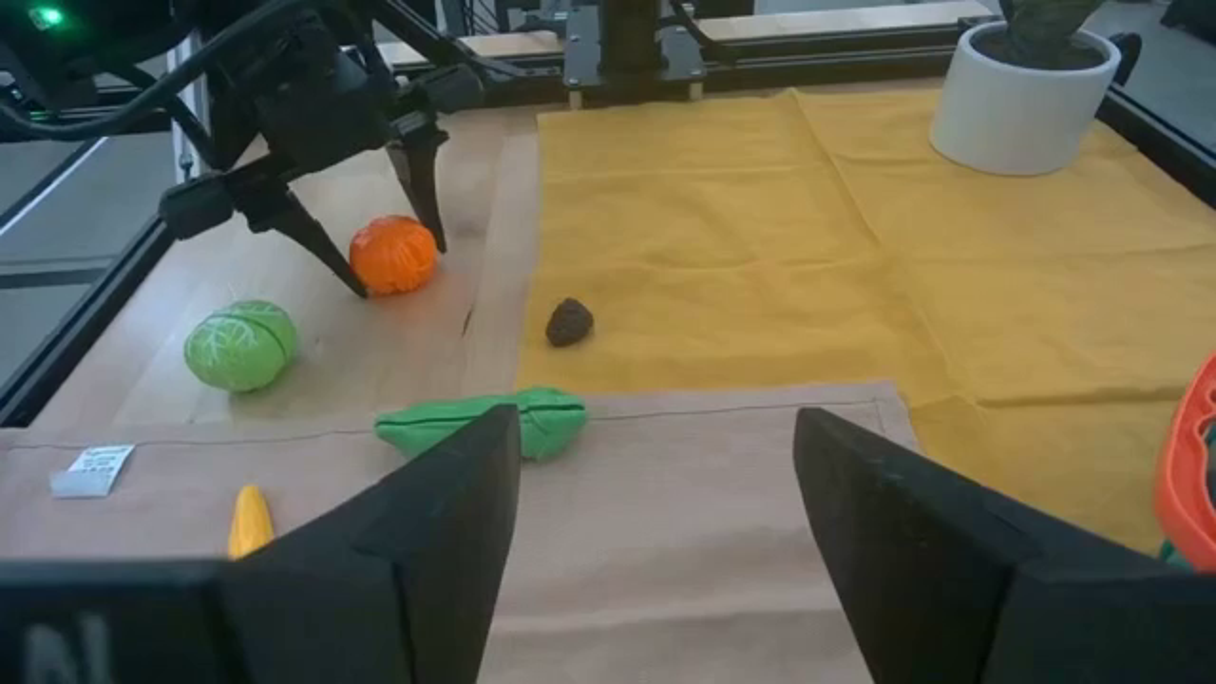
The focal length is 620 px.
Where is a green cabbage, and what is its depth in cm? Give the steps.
Position in the image: (244, 348)
Edge pixels: (205, 383), (280, 308)
Size in pixels = √((280 − 205)² + (383 − 308)²) = 106 px
Real size ≈ 5.2 cm
Depth = focal length × real size / size in pixels = 620 × 5.2 / 106 = 30.4 cm
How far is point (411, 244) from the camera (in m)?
0.373
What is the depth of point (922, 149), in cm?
47.2
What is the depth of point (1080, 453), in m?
0.278
